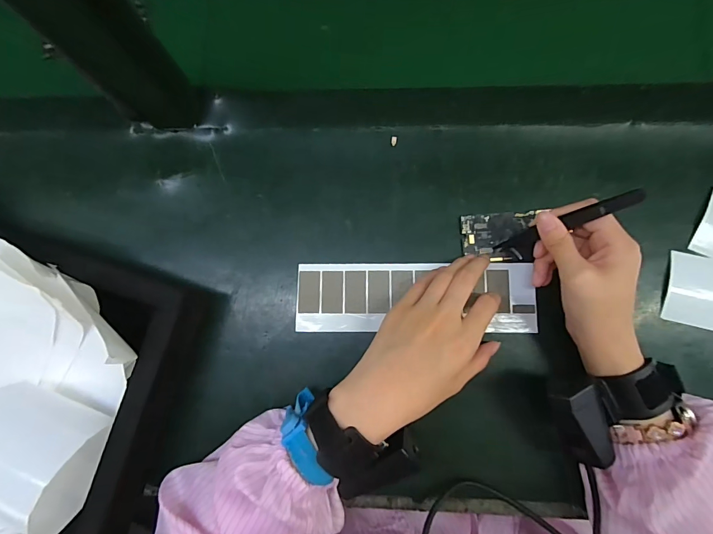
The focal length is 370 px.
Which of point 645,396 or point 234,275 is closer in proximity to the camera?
point 645,396

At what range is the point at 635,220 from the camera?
13.43 inches

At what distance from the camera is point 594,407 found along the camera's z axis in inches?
10.48

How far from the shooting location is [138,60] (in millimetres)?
306

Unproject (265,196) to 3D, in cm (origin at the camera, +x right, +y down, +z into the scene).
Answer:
(-9.0, -7.0, 36.7)

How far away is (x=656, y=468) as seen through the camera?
0.258 metres

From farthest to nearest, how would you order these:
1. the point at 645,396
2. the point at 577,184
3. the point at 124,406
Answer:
the point at 577,184, the point at 124,406, the point at 645,396

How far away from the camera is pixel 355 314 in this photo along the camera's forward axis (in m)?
0.345

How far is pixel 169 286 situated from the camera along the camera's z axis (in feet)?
1.015

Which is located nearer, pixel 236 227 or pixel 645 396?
pixel 645 396

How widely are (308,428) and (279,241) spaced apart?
174mm

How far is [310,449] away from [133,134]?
1.154 ft

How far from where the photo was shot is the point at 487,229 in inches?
13.63

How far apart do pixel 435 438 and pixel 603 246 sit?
20.9cm

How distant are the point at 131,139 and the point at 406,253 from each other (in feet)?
1.000

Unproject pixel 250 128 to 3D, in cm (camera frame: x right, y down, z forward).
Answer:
(-10.6, -13.8, 37.0)

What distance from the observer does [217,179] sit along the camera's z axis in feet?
1.223

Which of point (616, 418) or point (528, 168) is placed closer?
point (616, 418)

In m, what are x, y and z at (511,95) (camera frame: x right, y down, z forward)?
(0.148, -0.164, 0.354)

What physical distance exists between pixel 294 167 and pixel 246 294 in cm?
13.3

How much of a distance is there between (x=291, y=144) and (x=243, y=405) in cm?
25.7

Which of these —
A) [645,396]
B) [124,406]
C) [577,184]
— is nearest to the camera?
[645,396]

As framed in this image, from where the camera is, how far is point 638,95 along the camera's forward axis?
0.346 m
